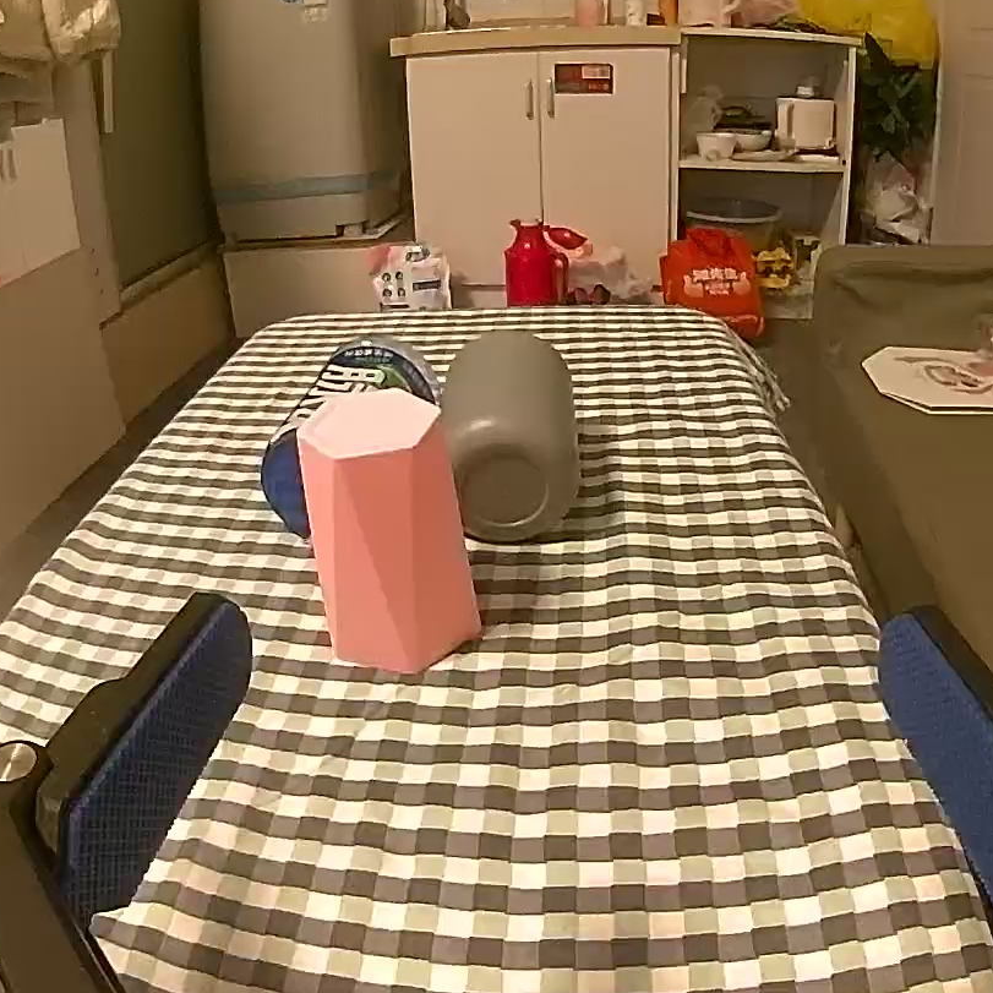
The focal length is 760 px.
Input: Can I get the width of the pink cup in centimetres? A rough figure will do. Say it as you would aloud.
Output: Five centimetres.
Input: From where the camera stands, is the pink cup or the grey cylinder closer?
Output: The pink cup.
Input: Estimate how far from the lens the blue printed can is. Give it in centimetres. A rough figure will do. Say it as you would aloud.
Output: Thirty-eight centimetres.
